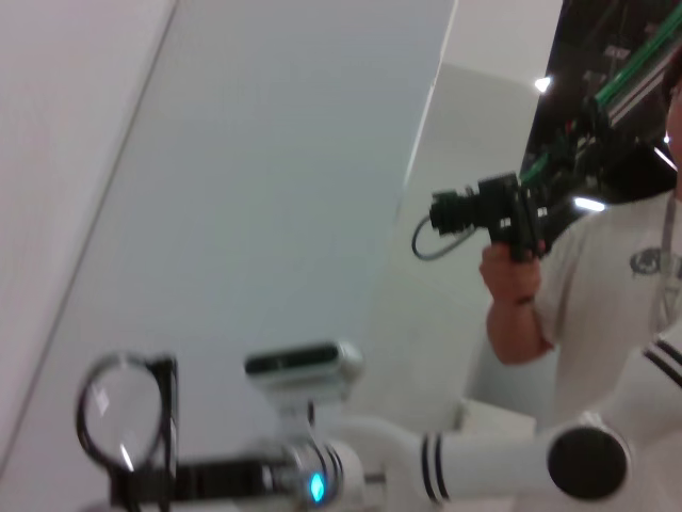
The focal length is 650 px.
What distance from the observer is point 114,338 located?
0.84 meters

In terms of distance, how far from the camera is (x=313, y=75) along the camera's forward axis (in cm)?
92.0

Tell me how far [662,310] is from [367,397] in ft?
3.43

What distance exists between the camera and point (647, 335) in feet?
3.32

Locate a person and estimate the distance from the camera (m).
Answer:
(597, 299), 1.066 m

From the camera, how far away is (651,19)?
454.7cm

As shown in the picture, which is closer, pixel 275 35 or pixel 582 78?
pixel 275 35

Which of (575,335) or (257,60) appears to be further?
(575,335)

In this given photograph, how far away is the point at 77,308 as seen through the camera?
85.2 cm

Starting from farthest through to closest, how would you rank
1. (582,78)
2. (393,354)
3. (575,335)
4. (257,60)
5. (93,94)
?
(582,78) > (393,354) > (575,335) > (257,60) > (93,94)

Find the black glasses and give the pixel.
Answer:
(127, 413)

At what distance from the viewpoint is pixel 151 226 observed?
2.863 ft

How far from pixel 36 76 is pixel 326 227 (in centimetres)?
38.7

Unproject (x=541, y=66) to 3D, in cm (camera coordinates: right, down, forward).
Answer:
(69.3, -64.4, 218.4)

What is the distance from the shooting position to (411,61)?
929 millimetres

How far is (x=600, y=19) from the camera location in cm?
479.1

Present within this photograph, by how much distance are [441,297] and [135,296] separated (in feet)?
4.22

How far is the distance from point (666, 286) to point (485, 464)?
591 mm

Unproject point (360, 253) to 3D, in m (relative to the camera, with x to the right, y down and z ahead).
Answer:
(0.036, -0.008, 0.875)
